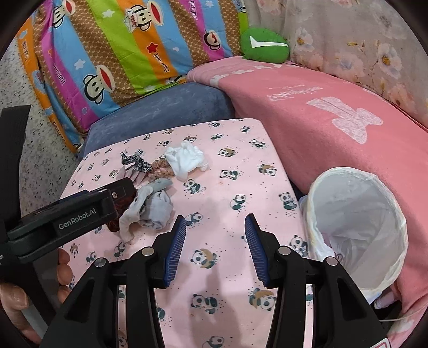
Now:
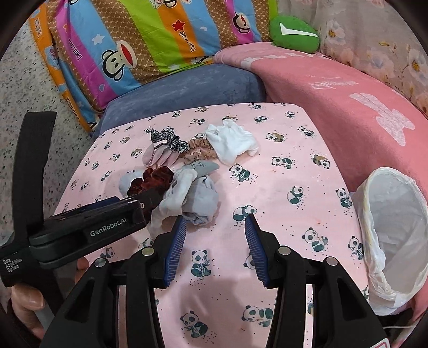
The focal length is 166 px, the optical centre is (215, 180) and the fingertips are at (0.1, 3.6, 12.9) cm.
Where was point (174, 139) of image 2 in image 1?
[139, 162]
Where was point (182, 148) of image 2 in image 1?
[145, 169]
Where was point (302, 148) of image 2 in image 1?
[250, 160]
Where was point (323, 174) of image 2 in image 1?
[268, 181]
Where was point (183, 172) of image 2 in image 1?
[141, 188]
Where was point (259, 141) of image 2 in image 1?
[212, 157]
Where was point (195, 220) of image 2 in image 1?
[153, 225]
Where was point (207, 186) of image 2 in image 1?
[161, 199]
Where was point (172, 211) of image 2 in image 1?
[132, 218]
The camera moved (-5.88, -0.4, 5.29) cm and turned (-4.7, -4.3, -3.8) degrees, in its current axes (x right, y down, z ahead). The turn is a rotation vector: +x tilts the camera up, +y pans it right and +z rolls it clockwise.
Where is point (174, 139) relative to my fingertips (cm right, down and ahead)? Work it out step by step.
In image 1: (139, 162)
Lens distortion: too large to triangulate
Estimated depth ≈ 27.8 cm
Right of the camera ≈ -7.1 cm
Down from the camera ≈ -7.1 cm
Offset = (right, down, depth) − fingertips = (-7.1, -7.1, 27.8) − (0.1, 3.6, 12.9) = (-7.2, -10.7, 14.9) cm
Between the fingers? no
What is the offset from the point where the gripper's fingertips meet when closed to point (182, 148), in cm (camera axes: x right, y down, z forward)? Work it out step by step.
In image 1: (145, 169)
Lens distortion: too large to triangulate
Estimated depth ≈ 26.6 cm
Right of the camera = (x − centre x) × depth ÷ focal length = (182 − 215) × 26.6 ÷ 166 = -5.3 cm
Down from the camera = (y − centre y) × depth ÷ focal length = (148 − 180) × 26.6 ÷ 166 = -5.1 cm
Offset = (right, down, depth) − fingertips = (-5.3, -5.1, 26.6) − (0.1, 3.6, 12.9) = (-5.4, -8.7, 13.7) cm
Between the fingers? no
